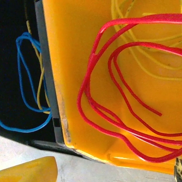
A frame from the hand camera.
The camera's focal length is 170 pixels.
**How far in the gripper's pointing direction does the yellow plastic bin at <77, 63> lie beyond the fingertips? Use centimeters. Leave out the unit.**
5.2

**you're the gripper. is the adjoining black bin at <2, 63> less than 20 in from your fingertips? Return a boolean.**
true

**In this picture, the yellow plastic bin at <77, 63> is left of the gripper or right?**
left

